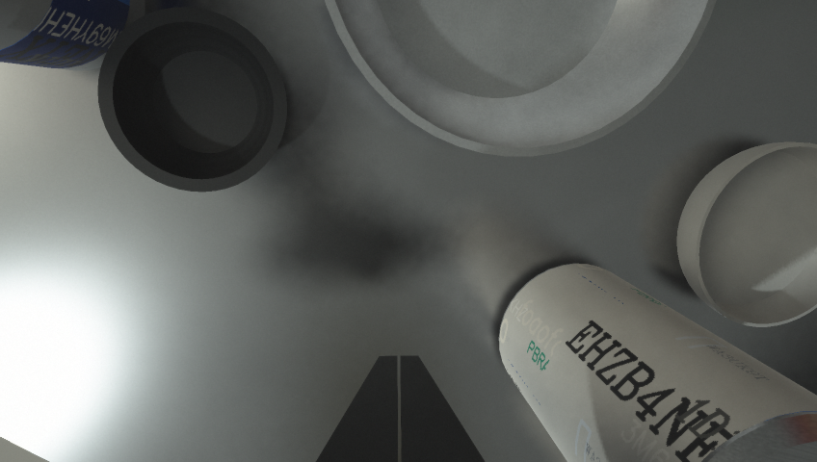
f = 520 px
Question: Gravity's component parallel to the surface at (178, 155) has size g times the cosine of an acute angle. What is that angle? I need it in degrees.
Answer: 35

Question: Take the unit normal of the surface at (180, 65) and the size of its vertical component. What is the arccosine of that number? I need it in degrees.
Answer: 0

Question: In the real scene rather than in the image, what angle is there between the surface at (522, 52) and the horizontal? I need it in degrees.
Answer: 0

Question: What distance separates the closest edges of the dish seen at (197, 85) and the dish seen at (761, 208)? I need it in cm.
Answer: 17.0

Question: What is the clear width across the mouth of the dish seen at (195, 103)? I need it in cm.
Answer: 5.1

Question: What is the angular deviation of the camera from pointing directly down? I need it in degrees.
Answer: 17

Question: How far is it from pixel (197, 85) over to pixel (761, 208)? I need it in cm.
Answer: 24.5

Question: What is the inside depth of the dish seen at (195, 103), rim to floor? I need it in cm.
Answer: 1.6

